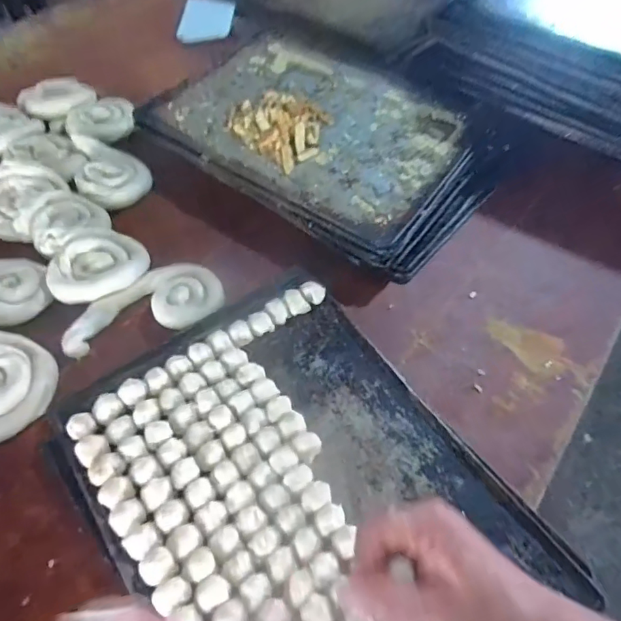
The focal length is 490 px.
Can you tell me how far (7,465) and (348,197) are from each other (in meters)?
0.50

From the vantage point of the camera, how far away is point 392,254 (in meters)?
0.62

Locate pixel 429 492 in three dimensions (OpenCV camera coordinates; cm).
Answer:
(11.6, 17.9, 48.3)

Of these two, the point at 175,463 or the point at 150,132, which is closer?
the point at 175,463

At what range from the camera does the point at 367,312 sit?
62.3cm

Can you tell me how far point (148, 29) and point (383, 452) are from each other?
3.204 feet

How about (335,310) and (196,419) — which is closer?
(196,419)

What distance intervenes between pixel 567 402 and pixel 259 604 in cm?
39.6

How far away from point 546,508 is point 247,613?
1.10 meters

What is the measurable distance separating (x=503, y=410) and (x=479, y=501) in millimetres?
125

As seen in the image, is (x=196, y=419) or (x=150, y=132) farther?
(x=150, y=132)

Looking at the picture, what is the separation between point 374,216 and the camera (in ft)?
2.09

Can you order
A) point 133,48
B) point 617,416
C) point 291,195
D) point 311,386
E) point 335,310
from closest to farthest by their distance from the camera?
1. point 311,386
2. point 335,310
3. point 291,195
4. point 133,48
5. point 617,416

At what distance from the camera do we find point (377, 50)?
0.88 meters

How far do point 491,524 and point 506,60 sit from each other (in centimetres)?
68.7

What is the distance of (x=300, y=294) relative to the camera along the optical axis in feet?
1.92

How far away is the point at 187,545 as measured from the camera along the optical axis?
432mm

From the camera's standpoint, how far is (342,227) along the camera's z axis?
0.63m

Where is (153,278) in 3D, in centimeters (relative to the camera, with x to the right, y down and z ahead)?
(-19.9, -4.0, 62.3)

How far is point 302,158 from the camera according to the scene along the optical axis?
69.8 centimetres

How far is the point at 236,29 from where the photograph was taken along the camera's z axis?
3.311 ft

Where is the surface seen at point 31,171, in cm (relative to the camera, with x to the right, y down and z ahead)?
(-38.8, -19.3, 68.4)

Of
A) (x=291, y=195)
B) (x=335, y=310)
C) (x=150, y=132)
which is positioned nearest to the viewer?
(x=335, y=310)
